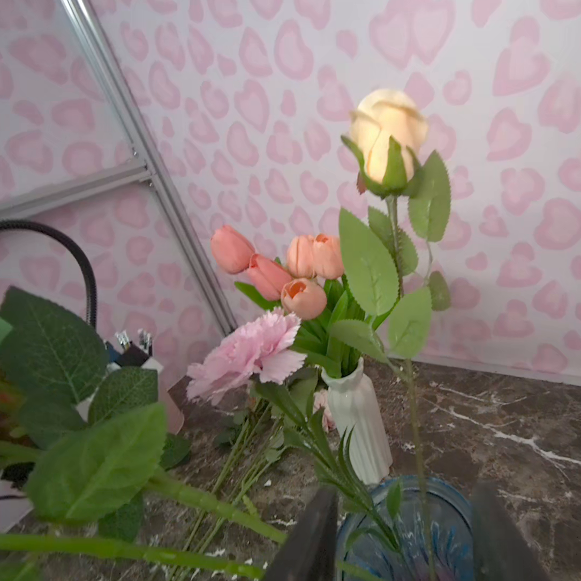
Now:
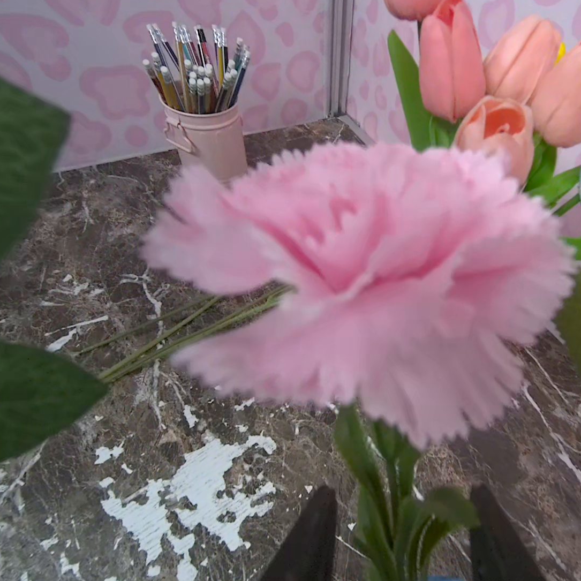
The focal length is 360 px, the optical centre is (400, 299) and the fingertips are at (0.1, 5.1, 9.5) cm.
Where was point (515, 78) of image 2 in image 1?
[302, 265]
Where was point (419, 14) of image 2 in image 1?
[243, 269]
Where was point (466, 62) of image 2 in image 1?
[273, 274]
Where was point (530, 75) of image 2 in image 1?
[308, 260]
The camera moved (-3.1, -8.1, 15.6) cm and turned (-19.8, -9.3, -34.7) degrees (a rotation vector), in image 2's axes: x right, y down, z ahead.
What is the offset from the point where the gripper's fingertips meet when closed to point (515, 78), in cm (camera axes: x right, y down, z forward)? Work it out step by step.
Match in image 1: (302, 265)
Lens distortion: small
Corrected for the turn = (302, 265) rotated by (19.8, 9.3, 34.7) degrees = (431, 101)
Disparity in x = 431 - 515 = -84 px
Pixels from centre = 431 - 400 = 31 px
Depth = (focal length * move right - pixels from centre * move ahead) / disparity = (360 * (-3.1) - 31 * 15.6) / (-84) = (-1116 - 483.6) / (-84) = -1599.6 / (-84) = 19.0 cm
Right of the camera ≈ 6.1 cm
Down from the camera ≈ -10.9 cm
Offset = (right, down, depth) - fingertips = (6.1, -10.9, 19.0) - (0.1, 5.1, 9.5) = (6.0, -16.0, 9.5) cm
Between the fingers? no
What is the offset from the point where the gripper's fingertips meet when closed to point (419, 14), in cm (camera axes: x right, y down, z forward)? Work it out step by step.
Match in image 1: (243, 269)
Lens distortion: small, but non-square pixels can throw off triangulation
Depth by eye ≈ 17.4 cm
Right of the camera ≈ 0.9 cm
Down from the camera ≈ -12.9 cm
Offset = (right, down, depth) - fingertips = (0.9, -12.9, 17.4) - (0.1, 5.1, 9.5) = (0.8, -18.0, 7.9) cm
Between the fingers? no
